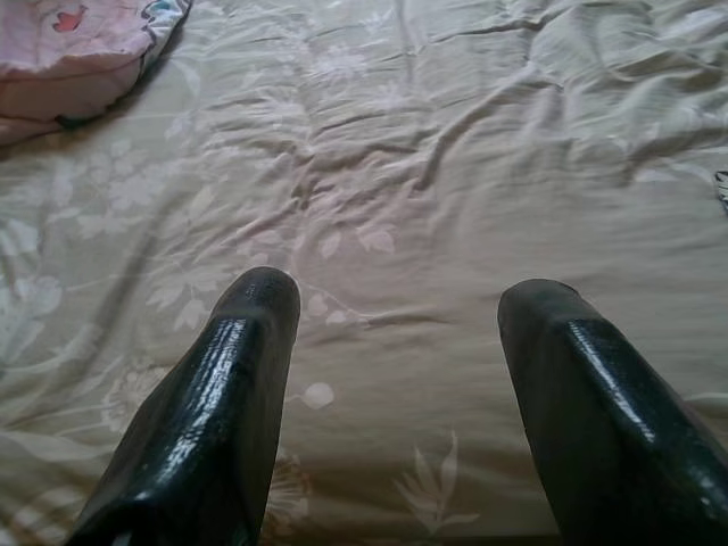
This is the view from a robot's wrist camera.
Seen from the camera, which is farther off, the surface at (71, 345) or the surface at (563, 114)?

surface at (563, 114)

Of the surface at (431, 143) and the surface at (713, 266), which lies nearer to the camera?

surface at (713, 266)

Estimate how far from the lens the surface at (85, 238) is. Answer in inches. Just the number.

18.2

The surface at (30, 381) is how far from the camera (inches)? Just the number.

14.7

Measure how far the surface at (713, 266) and the surface at (30, 381) are from each other. Answer in inches. Just the number.

21.4

How far is the surface at (71, 345) located from the surface at (471, 82) (inches)? Just the number.

18.9

is the surface at (471, 82) closer than 10 inches to the camera
(Y/N)

N

